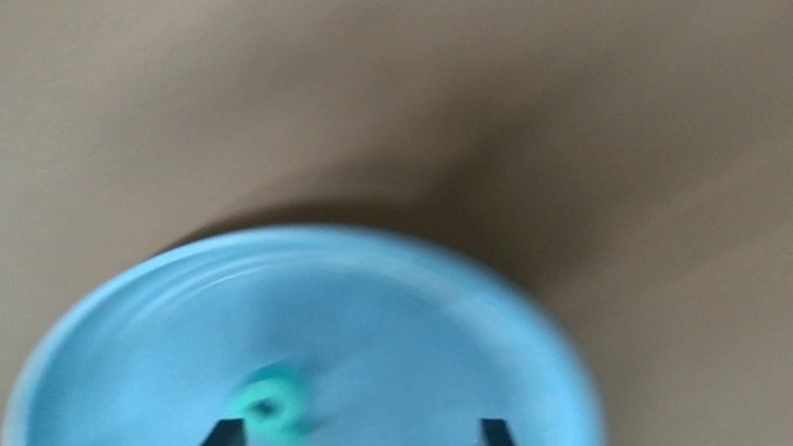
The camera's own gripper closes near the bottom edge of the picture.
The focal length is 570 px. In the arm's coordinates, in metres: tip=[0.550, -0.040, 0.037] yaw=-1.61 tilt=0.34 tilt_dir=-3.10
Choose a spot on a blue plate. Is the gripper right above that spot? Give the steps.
Blue plate: pixel (408, 344)
Where the gripper would land: (364, 370)
Error right in the picture ≈ 0.015 m
Error up in the picture ≈ 0.011 m
Picture right, in the arm's axes = (cos(yaw), sin(yaw)) = (cos(-1.61), sin(-1.61)) = (-0.039, -0.999)
Picture up, in the arm's axes = (-sin(yaw), cos(yaw)) = (0.999, -0.039)
Move = error right · picture right + error up · picture up = 0.015 · (-0.039, -0.999) + 0.011 · (0.999, -0.039) = (0.010, -0.015) m
New position = tip + move = (0.550, -0.040) + (0.010, -0.015) = (0.560, -0.055) m
Distance to move = √(0.010² + (-0.015)²) = 0.018 m
Lined up (within 0.02 m)? 0.018 < 0.02, so yes
